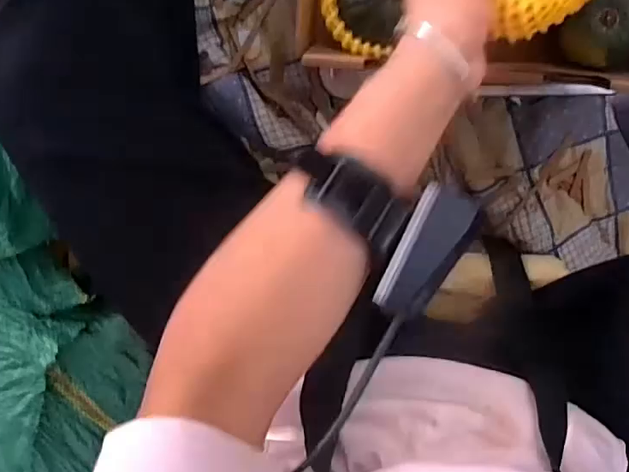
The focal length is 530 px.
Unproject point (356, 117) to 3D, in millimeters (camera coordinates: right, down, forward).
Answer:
(22, -64, 281)

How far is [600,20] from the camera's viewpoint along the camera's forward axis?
0.34 meters

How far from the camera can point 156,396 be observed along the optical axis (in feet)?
0.82

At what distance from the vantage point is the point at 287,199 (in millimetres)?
273

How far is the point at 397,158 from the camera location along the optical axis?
0.28 metres

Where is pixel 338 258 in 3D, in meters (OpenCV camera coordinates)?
(0.012, 0.012, 0.272)

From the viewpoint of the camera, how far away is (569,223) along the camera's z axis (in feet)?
1.78

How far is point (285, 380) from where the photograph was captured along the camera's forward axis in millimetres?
281

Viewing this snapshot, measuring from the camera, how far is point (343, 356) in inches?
12.84

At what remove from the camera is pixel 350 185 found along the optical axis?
0.27m

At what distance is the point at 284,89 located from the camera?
1.759 feet
